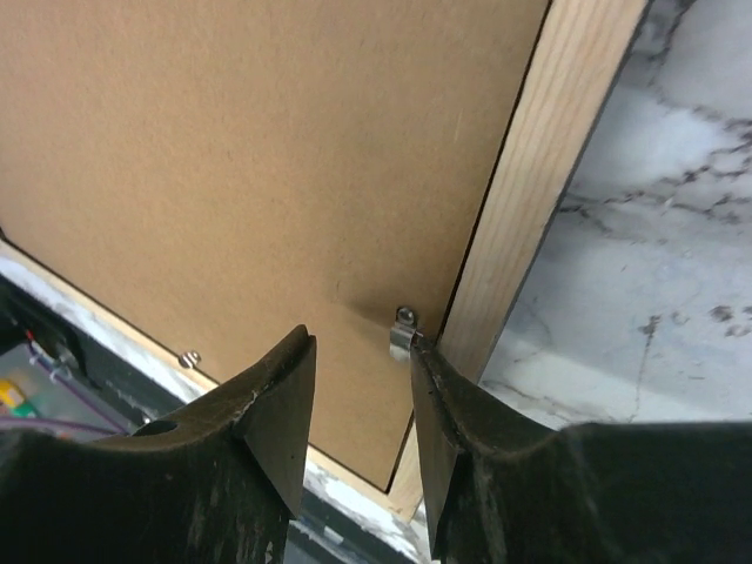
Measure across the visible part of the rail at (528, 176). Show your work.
Actual size ≈ 1.5 cm
Opposite edges: (498, 163), (561, 191)
Apparent size = √((561 − 498)² + (191 − 163)²) = 69 px
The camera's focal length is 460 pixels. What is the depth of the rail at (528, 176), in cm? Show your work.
Distance = focal length × actual size ÷ apparent size = 460 × 1.5 ÷ 69 = 10.0 cm
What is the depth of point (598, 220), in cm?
11.6
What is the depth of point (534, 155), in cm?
10.1
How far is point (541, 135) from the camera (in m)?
0.10
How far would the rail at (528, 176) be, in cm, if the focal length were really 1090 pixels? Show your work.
Distance = focal length × actual size ÷ apparent size = 1090 × 1.5 ÷ 69 = 23.7 cm
